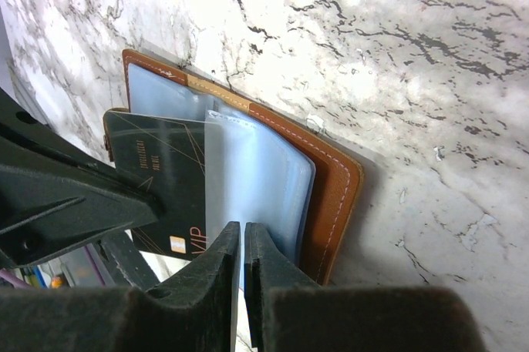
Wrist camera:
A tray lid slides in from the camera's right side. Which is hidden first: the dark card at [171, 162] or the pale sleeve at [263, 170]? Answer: the pale sleeve
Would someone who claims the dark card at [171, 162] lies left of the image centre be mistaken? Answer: no
